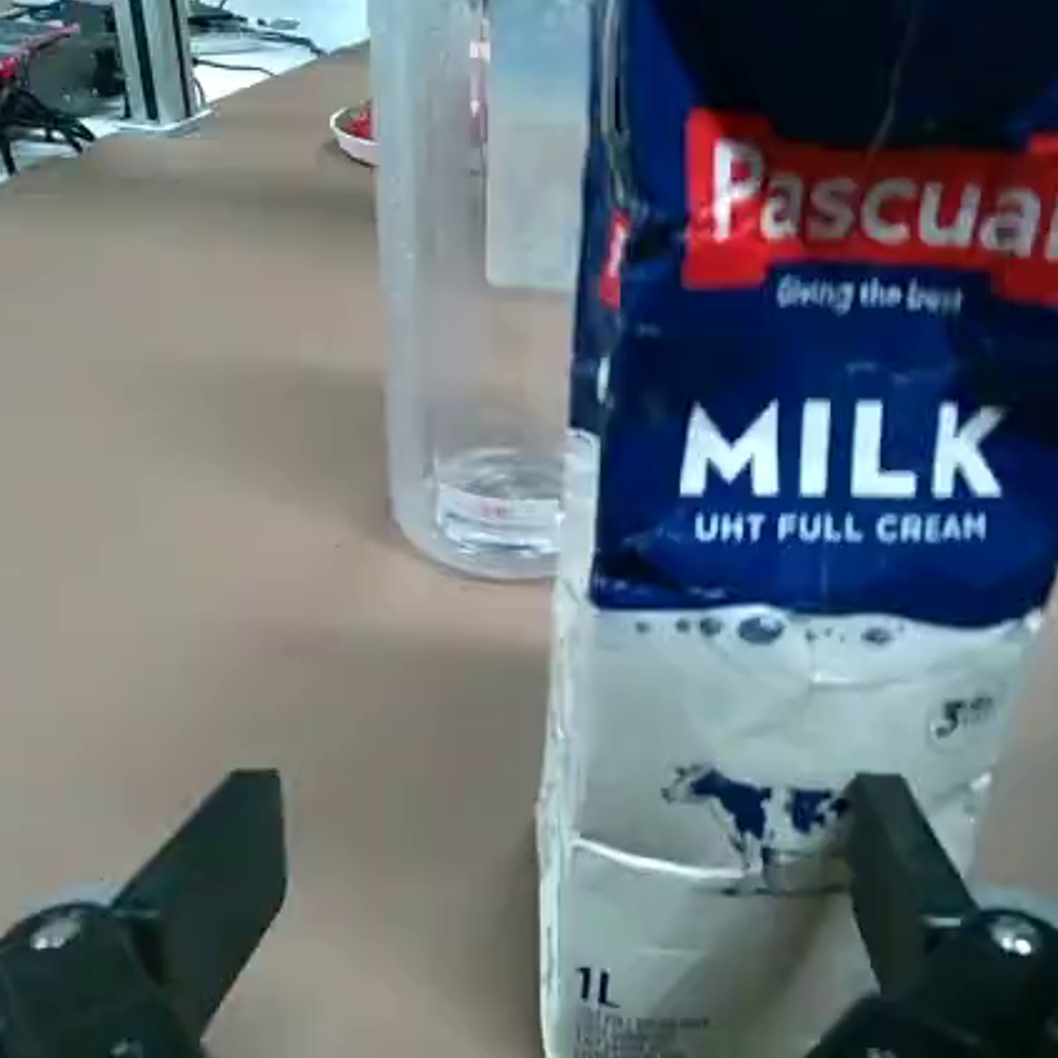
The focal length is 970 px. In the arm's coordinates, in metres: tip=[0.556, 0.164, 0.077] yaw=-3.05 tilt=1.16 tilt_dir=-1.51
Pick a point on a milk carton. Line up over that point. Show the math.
Milk carton: pixel (834, 461)
Spot straight below the gripper: (573, 786)
Gap right in the image ≈ 0.031 m
Gap up in the image ≈ -0.003 m
Image right, in the arm's axes = (cos(yaw), sin(yaw)) = (cos(-3.05), sin(-3.05)) = (-0.996, -0.091)
Image up, in the arm's axes = (-sin(yaw), cos(yaw)) = (0.091, -0.996)
Move = gap right × image right + gap up × image up = 0.031 × (-0.996, -0.091) + (-0.003) × (0.091, -0.996) = (-0.031, 0.000) m
Target = tip + move = (0.556, 0.164) + (-0.031, 0.000) = (0.525, 0.164) m
Distance to move = √((-0.031)² + 0.000²) = 0.031 m
Lined up already (within 0.02 m)? 0.031 ≥ 0.02, so no
